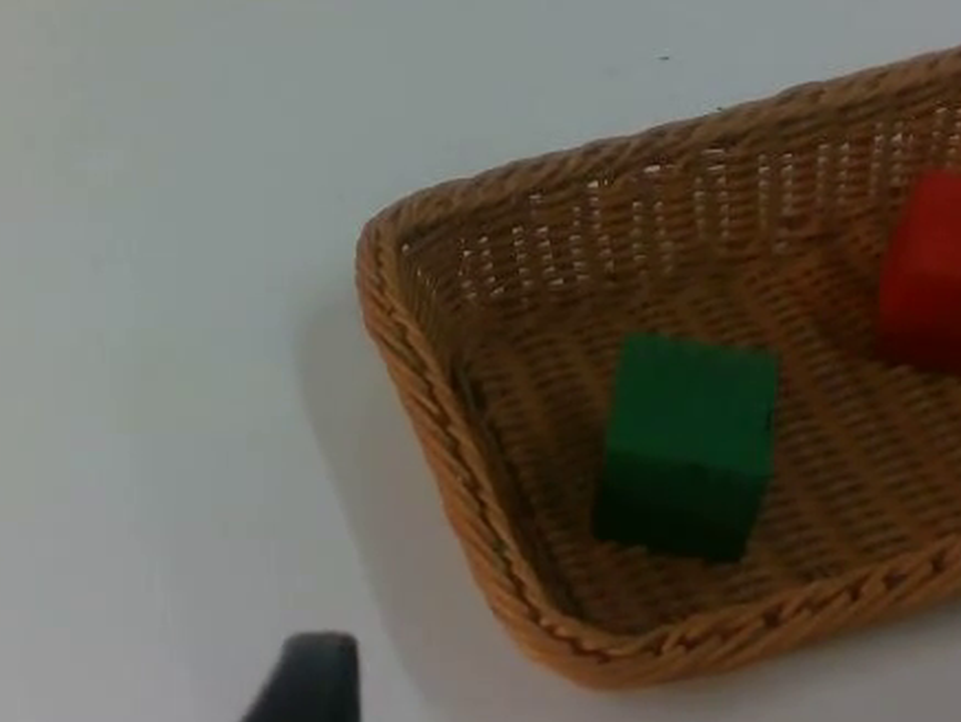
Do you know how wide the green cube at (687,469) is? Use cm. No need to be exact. Around 5 centimetres, I'd say.
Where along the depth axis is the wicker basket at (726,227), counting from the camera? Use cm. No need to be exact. 51 centimetres.
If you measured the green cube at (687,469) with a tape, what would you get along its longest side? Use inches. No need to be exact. I'd say 3 inches.
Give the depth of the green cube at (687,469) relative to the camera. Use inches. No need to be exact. Its depth is about 16 inches.
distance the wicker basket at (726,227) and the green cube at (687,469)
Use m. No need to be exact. The distance is about 0.14 metres.
